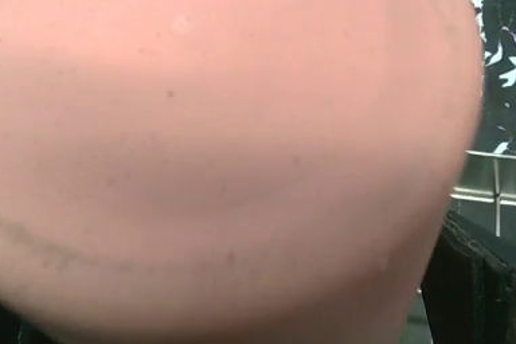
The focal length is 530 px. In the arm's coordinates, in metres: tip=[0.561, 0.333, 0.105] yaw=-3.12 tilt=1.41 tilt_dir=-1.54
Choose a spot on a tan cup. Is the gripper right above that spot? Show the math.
Tan cup: pixel (188, 83)
Going straight down, the gripper lands at: (263, 214)
Error right in the picture ≈ -0.002 m
Error up in the picture ≈ -0.022 m (measured in the arm's xy plane; from this camera angle, the point appears above the landing spot)
Picture right, in the arm's axes = (cos(yaw), sin(yaw)) = (cos(-3.12), sin(-3.12)) = (-1.000, -0.022)
Picture up, in the arm's axes = (-sin(yaw), cos(yaw)) = (0.022, -1.000)
Move = error right · picture right + error up · picture up = -0.002 · (-1.000, -0.022) + (-0.022) · (0.022, -1.000) = (0.002, 0.022) m
New position = tip + move = (0.561, 0.333) + (0.002, 0.022) = (0.563, 0.355) m
Distance to move = √(0.002² + 0.022²) = 0.022 m
Lined up (within 0.02 m)? 0.022 ≥ 0.02, so no
